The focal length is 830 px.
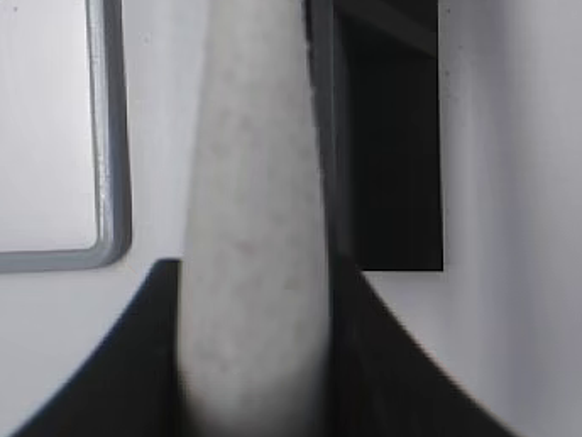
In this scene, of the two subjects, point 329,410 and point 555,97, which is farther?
point 555,97

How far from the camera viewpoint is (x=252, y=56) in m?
0.106

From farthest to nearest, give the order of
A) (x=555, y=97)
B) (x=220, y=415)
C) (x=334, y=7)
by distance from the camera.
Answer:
1. (x=555, y=97)
2. (x=334, y=7)
3. (x=220, y=415)

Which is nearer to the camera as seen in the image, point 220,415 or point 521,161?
point 220,415

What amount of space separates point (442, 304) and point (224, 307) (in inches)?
8.54

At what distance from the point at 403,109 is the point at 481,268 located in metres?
0.062

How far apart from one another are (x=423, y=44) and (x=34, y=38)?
0.144 metres

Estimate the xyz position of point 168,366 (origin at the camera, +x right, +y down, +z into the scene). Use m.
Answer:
(-0.013, 0.016, 0.092)

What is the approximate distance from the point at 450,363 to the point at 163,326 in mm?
220

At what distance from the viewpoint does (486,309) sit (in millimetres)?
298

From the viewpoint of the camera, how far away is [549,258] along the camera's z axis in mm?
294

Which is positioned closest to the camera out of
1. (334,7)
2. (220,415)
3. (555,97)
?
(220,415)

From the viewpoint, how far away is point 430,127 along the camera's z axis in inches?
11.46

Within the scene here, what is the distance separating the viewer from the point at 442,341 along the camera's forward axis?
30.1 cm

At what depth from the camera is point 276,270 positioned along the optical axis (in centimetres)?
9.5

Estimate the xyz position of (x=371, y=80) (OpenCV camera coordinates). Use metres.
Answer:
(0.028, -0.048, 0.290)

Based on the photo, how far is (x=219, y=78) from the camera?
0.106m

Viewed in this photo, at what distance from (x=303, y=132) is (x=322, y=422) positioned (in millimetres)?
35

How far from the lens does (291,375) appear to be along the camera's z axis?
0.092 m

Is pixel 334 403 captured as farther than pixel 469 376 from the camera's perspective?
No

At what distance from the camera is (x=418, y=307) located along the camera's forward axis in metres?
0.301

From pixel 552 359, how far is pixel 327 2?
175 millimetres

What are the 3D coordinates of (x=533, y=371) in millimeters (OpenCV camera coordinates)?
(84, 53, 299)
